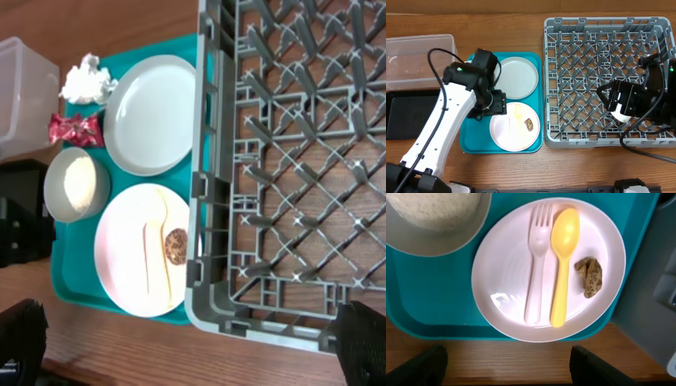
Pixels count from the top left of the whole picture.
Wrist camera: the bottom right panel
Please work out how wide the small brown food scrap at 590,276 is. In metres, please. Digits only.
0.024
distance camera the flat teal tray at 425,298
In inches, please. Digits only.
9.4
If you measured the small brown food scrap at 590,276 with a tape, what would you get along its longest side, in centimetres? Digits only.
4.5
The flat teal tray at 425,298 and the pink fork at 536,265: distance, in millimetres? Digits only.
152
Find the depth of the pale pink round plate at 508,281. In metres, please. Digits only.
0.234
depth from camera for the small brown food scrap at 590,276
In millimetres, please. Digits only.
215
